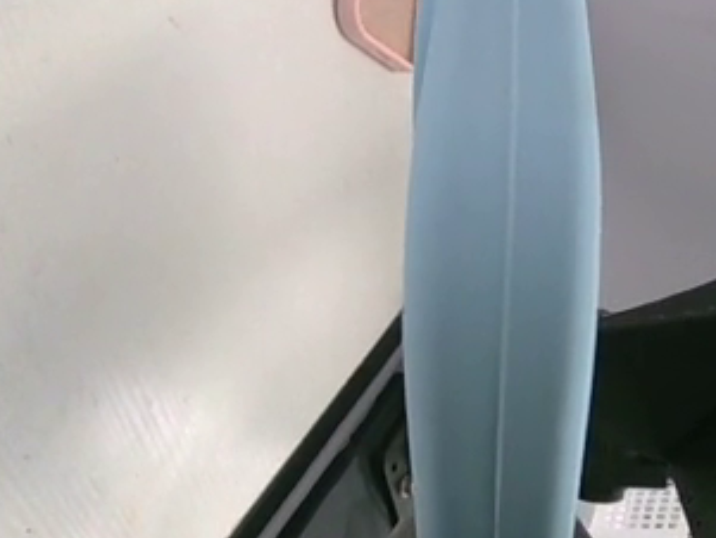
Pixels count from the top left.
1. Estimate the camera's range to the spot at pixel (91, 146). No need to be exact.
346 mm.
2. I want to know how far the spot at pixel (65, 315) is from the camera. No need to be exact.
338 mm.
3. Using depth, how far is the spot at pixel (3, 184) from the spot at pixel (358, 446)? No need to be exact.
259 mm.
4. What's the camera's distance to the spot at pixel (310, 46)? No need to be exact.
462 mm.
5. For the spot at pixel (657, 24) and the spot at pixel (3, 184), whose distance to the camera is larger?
The spot at pixel (657, 24).
